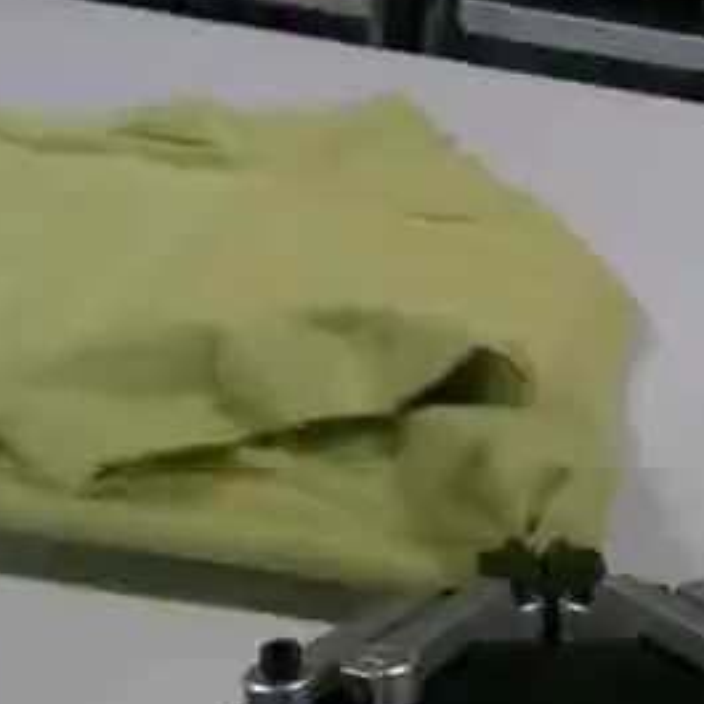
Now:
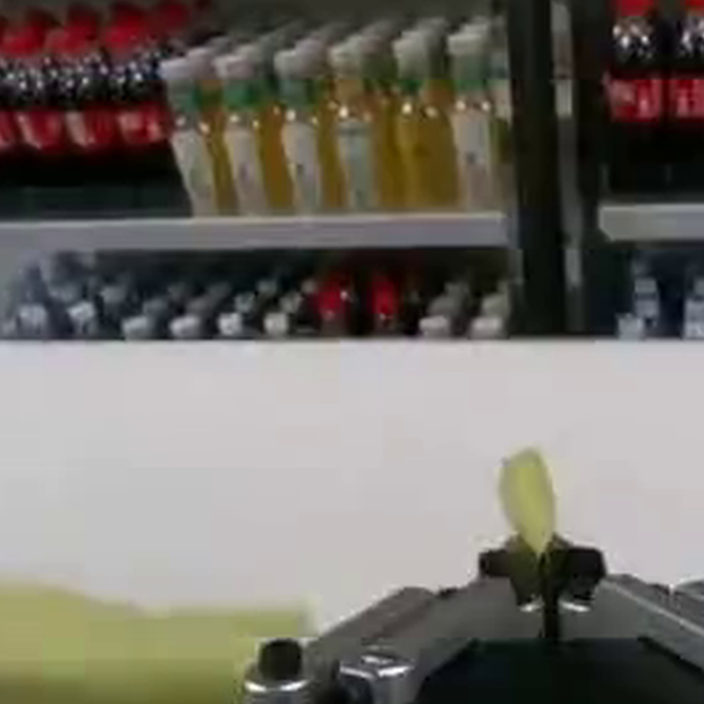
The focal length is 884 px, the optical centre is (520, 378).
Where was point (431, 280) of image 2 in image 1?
hidden
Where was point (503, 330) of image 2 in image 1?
hidden
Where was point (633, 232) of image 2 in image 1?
[489, 28]
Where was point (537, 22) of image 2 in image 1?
out of view
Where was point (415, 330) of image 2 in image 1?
hidden
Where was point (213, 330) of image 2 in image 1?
hidden
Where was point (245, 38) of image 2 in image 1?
out of view
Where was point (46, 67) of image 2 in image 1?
out of view
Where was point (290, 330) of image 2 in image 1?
hidden
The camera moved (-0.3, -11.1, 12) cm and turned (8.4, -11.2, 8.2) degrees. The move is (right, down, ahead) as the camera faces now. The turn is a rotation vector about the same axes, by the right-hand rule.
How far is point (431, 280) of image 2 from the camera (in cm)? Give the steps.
Same point in image 1: hidden, so can't triangulate
Depth by eye: about 125.0 cm
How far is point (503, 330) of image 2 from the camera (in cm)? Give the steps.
Same point in image 1: hidden, so can't triangulate
Depth by eye: about 113.0 cm
